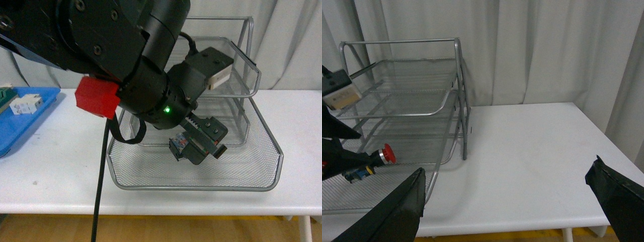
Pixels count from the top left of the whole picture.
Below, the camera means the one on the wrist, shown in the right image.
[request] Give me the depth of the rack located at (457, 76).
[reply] roughly 49.1 centimeters
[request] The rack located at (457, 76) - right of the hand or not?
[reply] no
